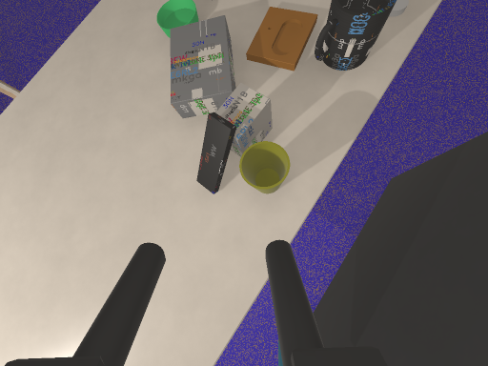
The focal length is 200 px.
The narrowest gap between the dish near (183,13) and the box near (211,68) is 2.6 cm.
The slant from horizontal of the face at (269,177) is 0°.
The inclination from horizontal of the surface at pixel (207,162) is 49°.
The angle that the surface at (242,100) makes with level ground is 0°.
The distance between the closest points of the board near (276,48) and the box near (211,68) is 2.8 cm.
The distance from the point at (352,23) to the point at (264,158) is 22.6 cm.
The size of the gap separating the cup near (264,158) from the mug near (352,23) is 18.7 cm.
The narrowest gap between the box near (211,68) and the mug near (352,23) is 14.2 cm.
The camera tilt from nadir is 17°.
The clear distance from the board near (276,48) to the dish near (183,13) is 14.1 cm.
